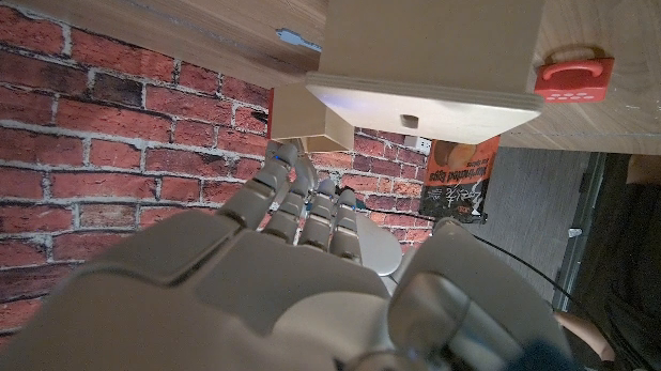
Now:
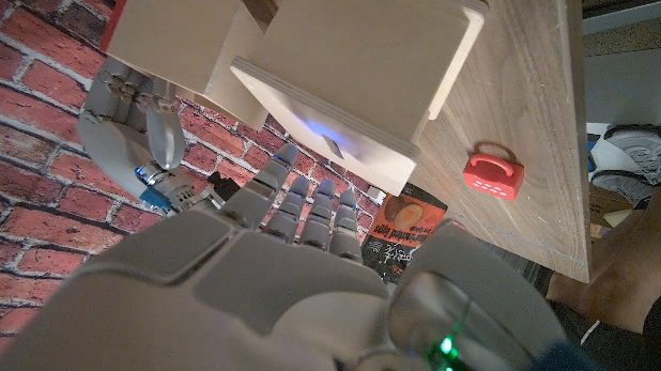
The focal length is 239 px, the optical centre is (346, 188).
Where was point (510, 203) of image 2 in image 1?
[591, 103]
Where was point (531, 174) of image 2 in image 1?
[623, 63]
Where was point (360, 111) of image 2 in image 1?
[458, 79]
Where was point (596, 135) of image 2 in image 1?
out of view
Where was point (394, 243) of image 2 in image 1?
[453, 185]
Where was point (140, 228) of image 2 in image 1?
hidden
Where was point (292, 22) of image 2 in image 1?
[347, 11]
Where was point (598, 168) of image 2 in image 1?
out of view
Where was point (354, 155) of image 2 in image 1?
[435, 122]
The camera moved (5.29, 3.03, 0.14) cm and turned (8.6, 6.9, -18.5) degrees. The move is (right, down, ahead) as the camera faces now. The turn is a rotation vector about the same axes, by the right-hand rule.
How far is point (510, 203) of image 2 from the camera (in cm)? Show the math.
Match in image 1: (591, 103)
Lens distortion: small, but non-square pixels can throw off triangulation
Estimated depth ≈ 44.4 cm
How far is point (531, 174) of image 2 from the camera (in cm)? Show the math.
Match in image 1: (623, 63)
Lens distortion: small, but non-square pixels can throw off triangulation
Estimated depth ≈ 31.4 cm
